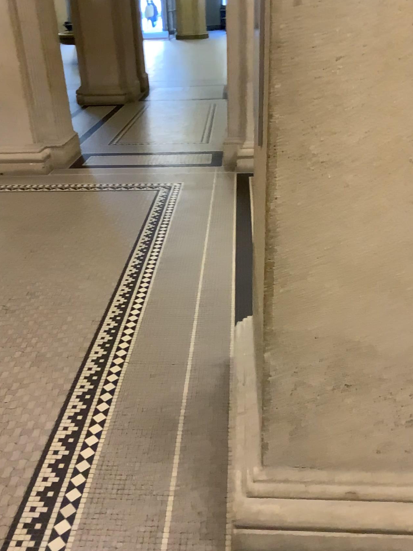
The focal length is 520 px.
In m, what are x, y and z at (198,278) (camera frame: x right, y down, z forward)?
(-0.05, 0.02, 3.20)

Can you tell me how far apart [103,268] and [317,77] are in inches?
99.1

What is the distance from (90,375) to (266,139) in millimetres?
1621

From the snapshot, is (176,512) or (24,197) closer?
(176,512)

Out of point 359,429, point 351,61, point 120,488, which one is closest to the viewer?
point 351,61

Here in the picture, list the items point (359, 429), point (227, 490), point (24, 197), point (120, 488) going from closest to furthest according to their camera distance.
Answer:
point (359, 429), point (227, 490), point (120, 488), point (24, 197)

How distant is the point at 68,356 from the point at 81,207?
2140 millimetres

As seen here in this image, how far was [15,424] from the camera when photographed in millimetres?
2108

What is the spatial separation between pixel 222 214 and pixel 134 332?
1.67m

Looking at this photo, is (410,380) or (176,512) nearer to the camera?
(410,380)

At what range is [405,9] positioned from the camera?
3.14 ft

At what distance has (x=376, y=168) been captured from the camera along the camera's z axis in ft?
3.62

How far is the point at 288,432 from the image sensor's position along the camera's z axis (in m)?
1.47

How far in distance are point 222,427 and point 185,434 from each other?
0.15 meters

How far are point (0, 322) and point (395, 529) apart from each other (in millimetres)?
2167

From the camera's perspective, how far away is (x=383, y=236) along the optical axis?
46.3 inches

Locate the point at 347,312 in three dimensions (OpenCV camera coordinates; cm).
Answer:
(35, 9, 127)

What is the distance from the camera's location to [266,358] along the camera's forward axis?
1.36 m

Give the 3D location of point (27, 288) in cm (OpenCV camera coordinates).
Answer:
(-109, 8, 315)

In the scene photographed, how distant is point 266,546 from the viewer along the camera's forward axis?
1567 mm

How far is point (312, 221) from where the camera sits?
1.17 m

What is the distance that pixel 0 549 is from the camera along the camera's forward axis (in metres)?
1.63

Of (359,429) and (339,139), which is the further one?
(359,429)
